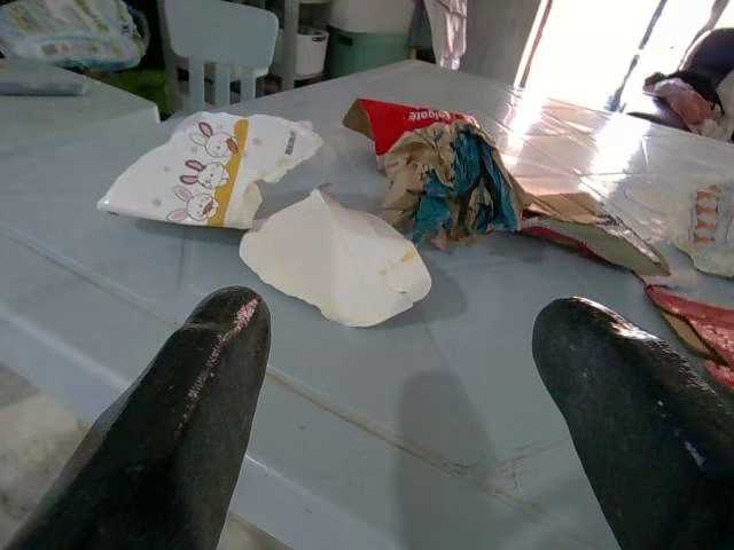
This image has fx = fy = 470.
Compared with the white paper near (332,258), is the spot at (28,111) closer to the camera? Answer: no
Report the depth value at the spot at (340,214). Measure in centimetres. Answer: 22.3
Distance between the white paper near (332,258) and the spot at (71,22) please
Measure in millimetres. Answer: 1579
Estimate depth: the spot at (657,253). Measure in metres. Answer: 0.303
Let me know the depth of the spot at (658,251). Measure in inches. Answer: 12.3
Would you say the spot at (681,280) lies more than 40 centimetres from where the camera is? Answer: no
